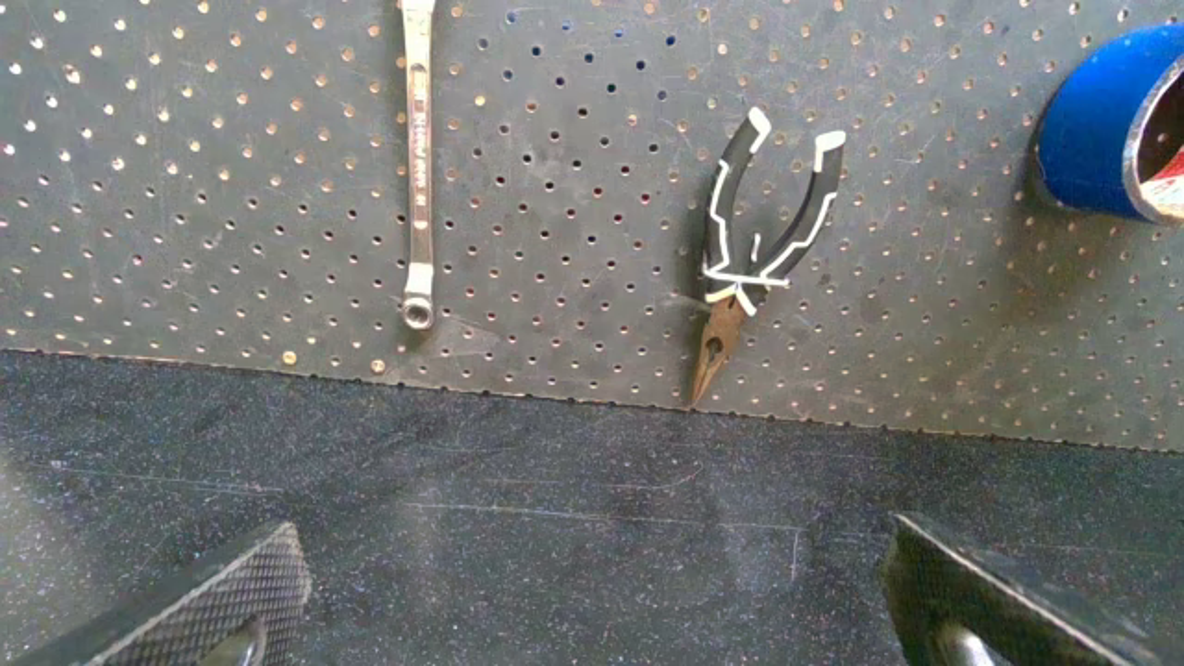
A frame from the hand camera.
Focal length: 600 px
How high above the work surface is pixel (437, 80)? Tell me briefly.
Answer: It's 176 mm up.
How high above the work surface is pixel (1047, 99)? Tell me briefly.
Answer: It's 204 mm up.
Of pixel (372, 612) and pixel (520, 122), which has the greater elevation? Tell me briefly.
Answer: Pixel (520, 122) is higher.
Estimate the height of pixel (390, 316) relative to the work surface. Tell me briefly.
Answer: Its height is 45 mm.
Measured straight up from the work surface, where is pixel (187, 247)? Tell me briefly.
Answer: It's 76 mm up.
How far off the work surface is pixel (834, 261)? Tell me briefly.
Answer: It's 107 mm up.
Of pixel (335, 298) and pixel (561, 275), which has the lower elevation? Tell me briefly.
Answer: Pixel (335, 298) is lower.
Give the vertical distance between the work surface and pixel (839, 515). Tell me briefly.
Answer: Its height is 0 mm.
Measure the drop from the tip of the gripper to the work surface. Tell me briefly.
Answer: I'd estimate 150 mm.
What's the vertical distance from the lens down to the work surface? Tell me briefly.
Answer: The camera is at 229 mm.
